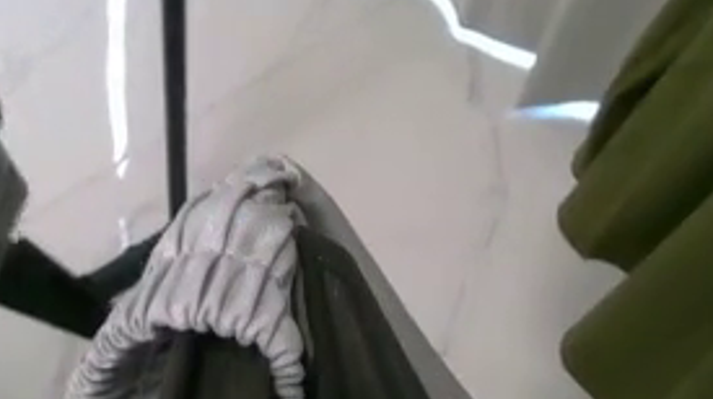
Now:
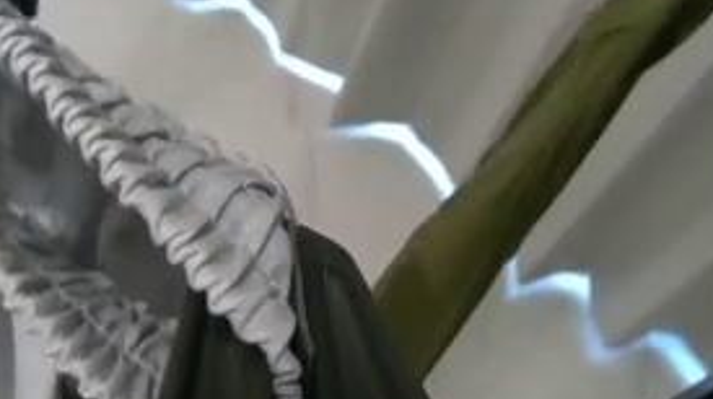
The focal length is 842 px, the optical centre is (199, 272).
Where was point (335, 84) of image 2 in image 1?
[525, 61]
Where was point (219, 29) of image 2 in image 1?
[387, 3]
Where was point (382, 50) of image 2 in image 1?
[583, 19]
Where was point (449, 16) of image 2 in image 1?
out of view
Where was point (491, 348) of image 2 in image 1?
out of view
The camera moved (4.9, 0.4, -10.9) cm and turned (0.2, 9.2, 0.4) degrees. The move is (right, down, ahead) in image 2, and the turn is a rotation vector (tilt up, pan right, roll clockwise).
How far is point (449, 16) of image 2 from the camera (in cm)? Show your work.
Same point in image 1: out of view, so can't triangulate
Estimated depth ≈ 130.1 cm
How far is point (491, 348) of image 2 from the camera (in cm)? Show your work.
Same point in image 1: out of view, so can't triangulate
Estimated depth ≈ 131.6 cm
